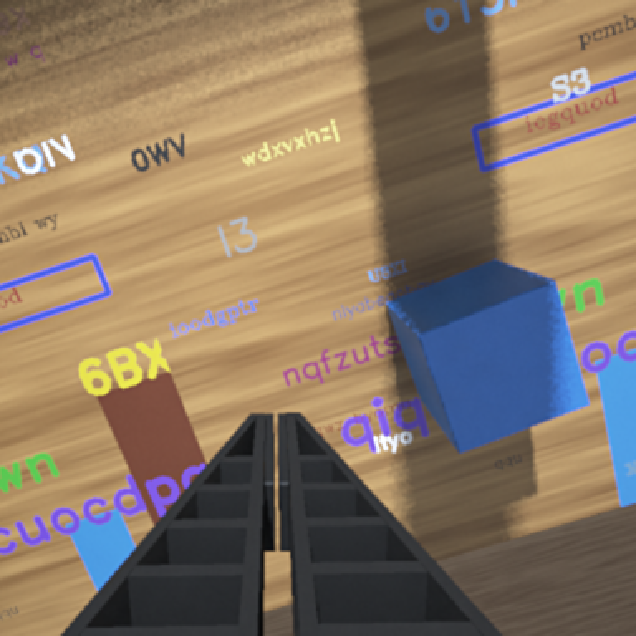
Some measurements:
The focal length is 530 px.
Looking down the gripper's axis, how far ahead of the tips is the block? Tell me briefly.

Approximately 4.2 centimeters.

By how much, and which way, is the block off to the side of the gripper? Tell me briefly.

7.6 centimeters to the right.

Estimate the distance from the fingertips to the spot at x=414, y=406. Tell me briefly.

Around 11.7 centimeters, I'd say.

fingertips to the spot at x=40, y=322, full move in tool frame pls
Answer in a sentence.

Move the gripper 10.2 centimeters to the left, 1.2 centimeters up and 8.8 centimeters forward.

